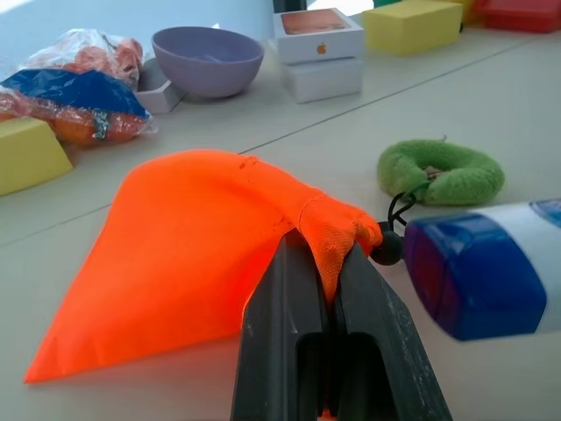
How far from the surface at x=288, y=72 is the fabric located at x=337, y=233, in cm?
35.1 cm
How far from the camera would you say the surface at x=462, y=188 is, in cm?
20.9 cm
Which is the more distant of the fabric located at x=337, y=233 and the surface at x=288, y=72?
The surface at x=288, y=72
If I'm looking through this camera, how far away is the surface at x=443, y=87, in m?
0.370 m
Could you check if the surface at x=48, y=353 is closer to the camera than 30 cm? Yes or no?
Yes
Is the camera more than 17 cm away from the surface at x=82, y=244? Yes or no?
Yes
